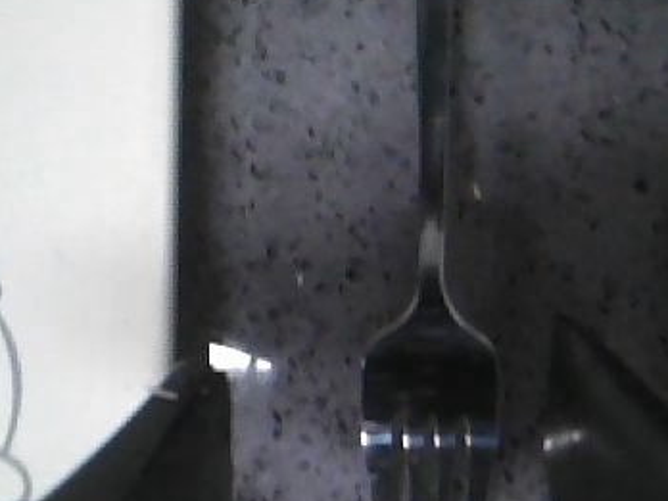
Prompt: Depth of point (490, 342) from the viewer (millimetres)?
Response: about 175 millimetres

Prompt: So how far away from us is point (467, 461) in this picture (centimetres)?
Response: about 17.5 centimetres

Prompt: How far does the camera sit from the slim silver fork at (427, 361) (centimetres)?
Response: about 17.2 centimetres

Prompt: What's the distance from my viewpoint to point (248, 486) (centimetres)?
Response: about 18.3 centimetres

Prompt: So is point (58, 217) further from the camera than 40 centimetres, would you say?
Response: no

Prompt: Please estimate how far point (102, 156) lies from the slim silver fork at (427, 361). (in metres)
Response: about 0.070 metres

